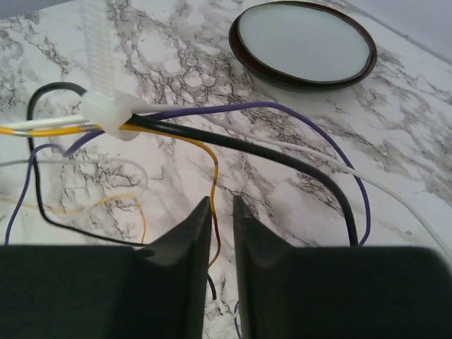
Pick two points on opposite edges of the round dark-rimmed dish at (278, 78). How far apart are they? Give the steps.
True span ≈ 20.1 cm
Edges: (230, 45), (375, 45)
Span in pixels = 375 − 230 = 145 px
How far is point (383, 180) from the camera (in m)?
0.297
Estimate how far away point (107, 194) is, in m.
0.275
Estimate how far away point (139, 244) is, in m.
0.249
